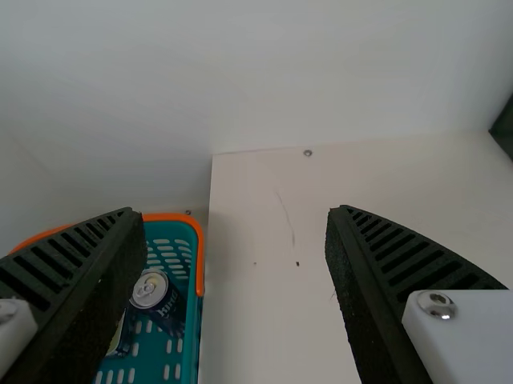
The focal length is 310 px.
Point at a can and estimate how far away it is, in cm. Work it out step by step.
Position in the image: (155, 298)
Endpoints: (151, 318), (175, 287)
Apparent size = sqrt((175 - 151)^2 + (318 - 287)^2) = 39 px
Actual size ≈ 5.1 cm
Depth = focal length * actual size / apparent size = 310 * 5.1 / 39 = 40.5 cm
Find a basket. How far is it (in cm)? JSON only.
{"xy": [159, 358], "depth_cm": 49.9}
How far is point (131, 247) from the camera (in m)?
0.106
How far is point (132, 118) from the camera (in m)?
0.500
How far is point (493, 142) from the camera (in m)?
0.515
